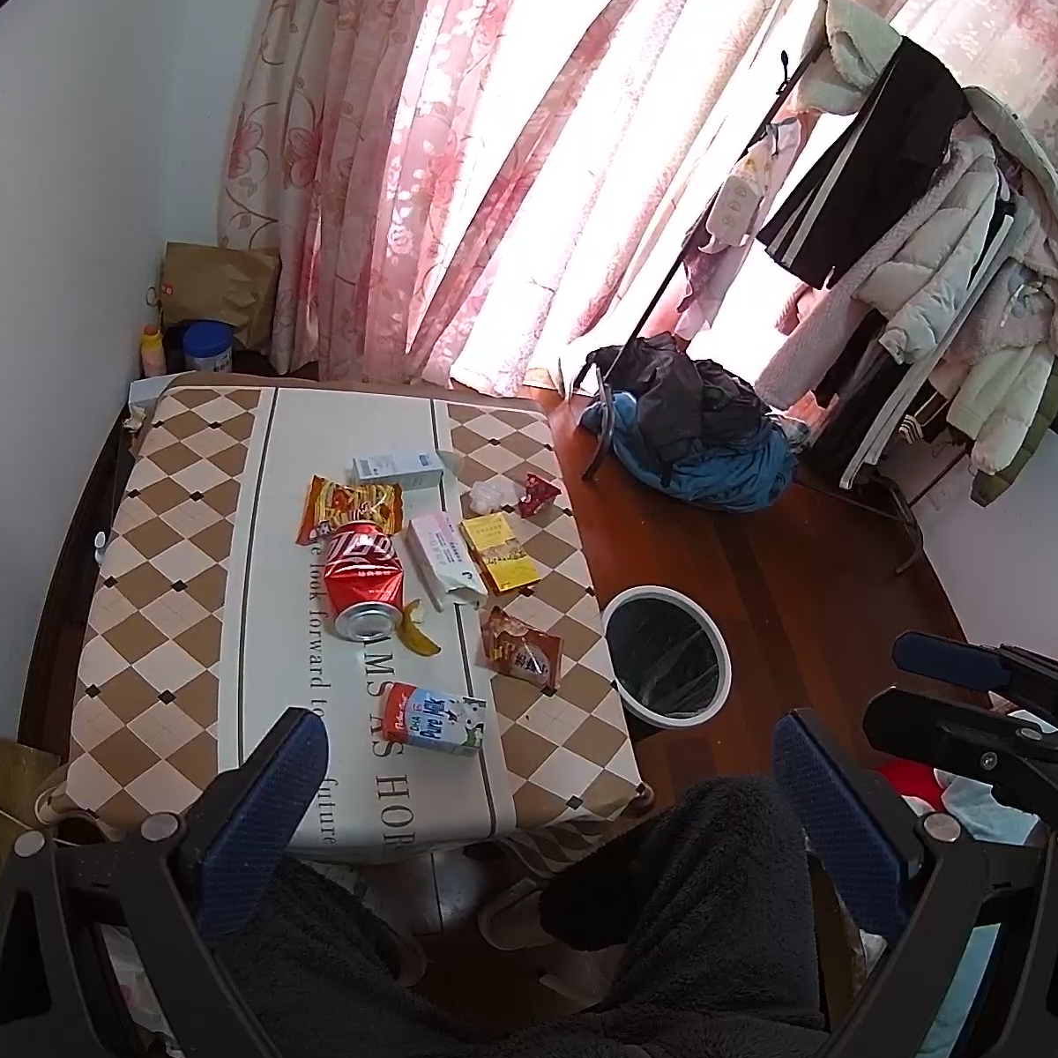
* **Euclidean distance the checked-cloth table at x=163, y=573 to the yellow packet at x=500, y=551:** 15.0 in
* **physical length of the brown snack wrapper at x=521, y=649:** 3.6 in
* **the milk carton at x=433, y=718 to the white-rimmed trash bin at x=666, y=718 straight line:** 17.2 in
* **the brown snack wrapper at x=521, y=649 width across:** 2.2 in
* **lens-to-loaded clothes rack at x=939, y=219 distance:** 31.3 in
